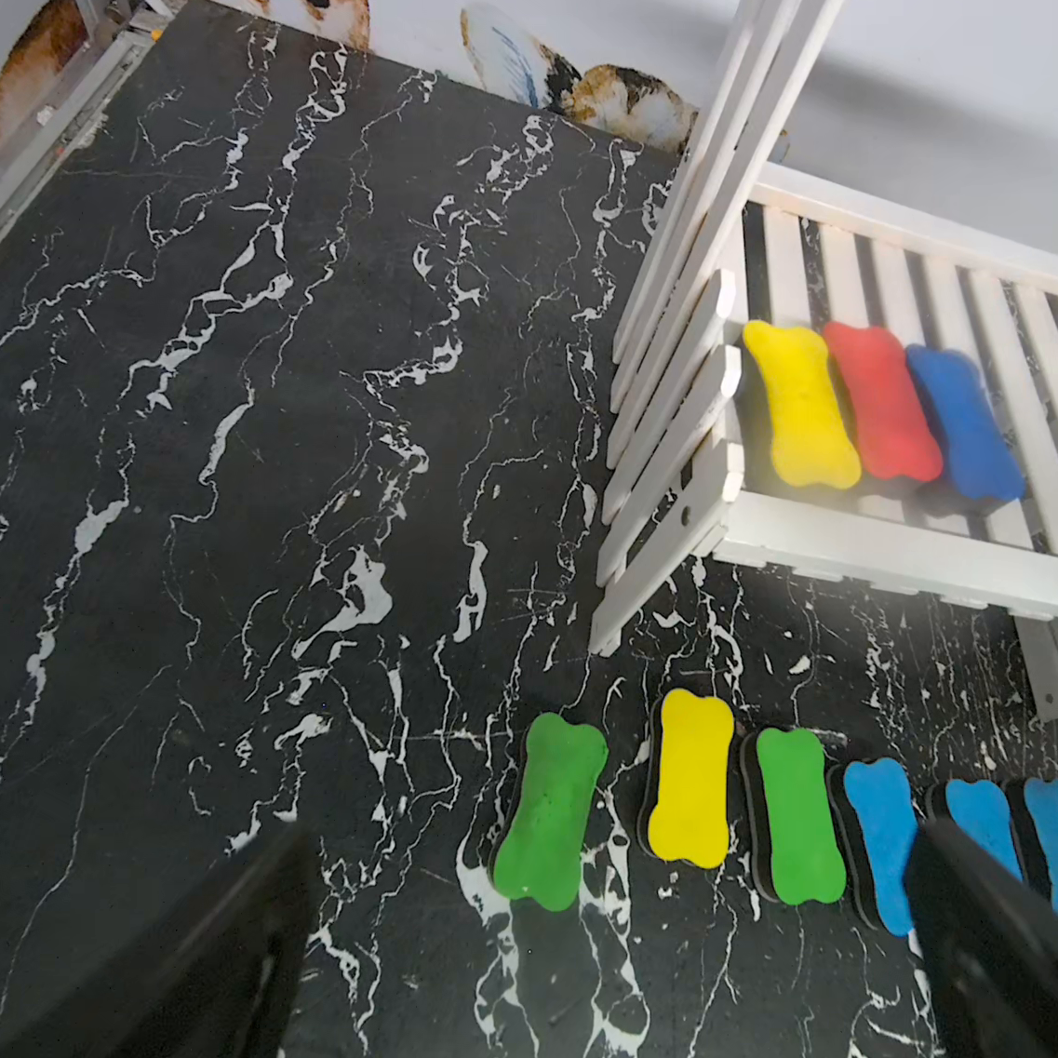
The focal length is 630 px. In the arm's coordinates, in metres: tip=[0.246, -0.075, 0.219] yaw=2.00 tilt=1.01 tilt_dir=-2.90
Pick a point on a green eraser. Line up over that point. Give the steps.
Green eraser: pixel (549, 812)
Going straight down, the gripper lands at: (481, 869)
Offset right in the image ≈ 0.026 m
Offset up in the image ≈ 0.020 m
Image right, in the arm's axes = (cos(yaw), sin(yaw)) = (cos(2.00), sin(2.00)) = (-0.416, 0.909)
Image up, in the arm's axes = (-sin(yaw), cos(yaw)) = (-0.909, -0.416)
Move = offset right × image right + offset up × image up = 0.026 × (-0.416, 0.909) + 0.020 × (-0.909, -0.416) = (-0.029, 0.015) m
Target = tip + move = (0.246, -0.075) + (-0.029, 0.015) = (0.217, -0.060) m
Length of the move = √((-0.029)² + 0.015²) = 0.033 m
Already lined up (within 0.02 m)? 0.033 ≥ 0.02, so no
